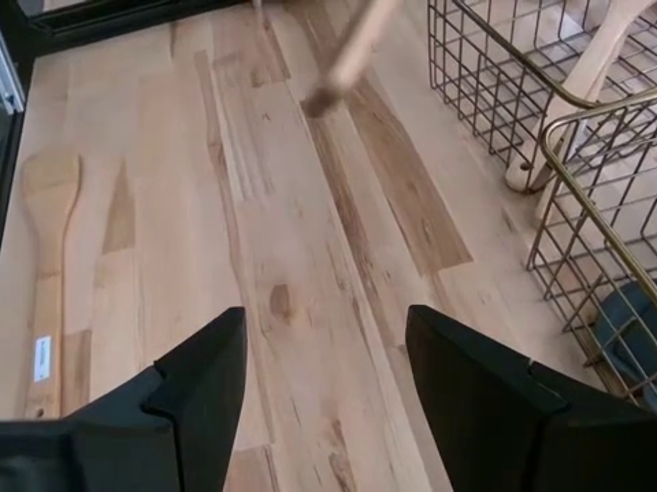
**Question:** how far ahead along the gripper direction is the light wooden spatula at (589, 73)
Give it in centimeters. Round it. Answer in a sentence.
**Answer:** Counting only the direction the gripper points, the light wooden spatula at (589, 73) is ahead of the jaw tips by 30 cm.

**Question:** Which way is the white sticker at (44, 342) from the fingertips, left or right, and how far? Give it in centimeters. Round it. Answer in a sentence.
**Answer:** I need to move sideways to line up with the white sticker at (44, 342), and the move is 21 cm to the left.

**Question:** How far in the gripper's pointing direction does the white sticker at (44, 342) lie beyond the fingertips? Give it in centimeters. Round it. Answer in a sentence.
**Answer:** Looking down the gripper's axis, the fingertips are behind the white sticker at (44, 342) by 21 cm.

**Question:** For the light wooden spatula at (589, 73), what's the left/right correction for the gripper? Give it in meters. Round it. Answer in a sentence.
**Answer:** With respect to the gripper tips, the lateral displacement of the light wooden spatula at (589, 73) is 0.24 m to the right.

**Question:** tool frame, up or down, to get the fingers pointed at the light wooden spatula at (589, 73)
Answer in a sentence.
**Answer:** For pointing at the light wooden spatula at (589, 73), the required vertical shift in the gripper frame is up.

